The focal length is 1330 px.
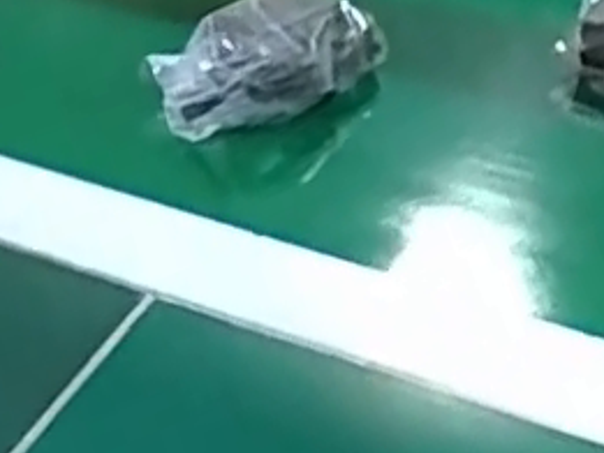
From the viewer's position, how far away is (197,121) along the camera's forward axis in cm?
62.1

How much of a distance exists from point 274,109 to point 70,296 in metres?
0.16

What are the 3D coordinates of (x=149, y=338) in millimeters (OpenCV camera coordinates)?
(-59, 43, 508)

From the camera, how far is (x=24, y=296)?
53.1 centimetres

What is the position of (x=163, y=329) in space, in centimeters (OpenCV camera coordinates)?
(-5.4, 4.0, 51.3)

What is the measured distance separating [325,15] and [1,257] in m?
0.21

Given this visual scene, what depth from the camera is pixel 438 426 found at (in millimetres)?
477

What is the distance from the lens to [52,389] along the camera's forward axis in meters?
0.48

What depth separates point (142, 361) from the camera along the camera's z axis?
50.0 cm

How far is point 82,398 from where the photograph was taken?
0.48m

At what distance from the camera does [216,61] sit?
632 millimetres

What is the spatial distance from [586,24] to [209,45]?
186mm

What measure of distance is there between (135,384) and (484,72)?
444 mm

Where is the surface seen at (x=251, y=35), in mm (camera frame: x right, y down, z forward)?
(-24, -91, 636)

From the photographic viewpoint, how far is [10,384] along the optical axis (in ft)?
1.62

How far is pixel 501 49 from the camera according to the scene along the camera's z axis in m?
0.86

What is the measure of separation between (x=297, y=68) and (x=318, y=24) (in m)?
0.04

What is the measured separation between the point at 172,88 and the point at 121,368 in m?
0.19
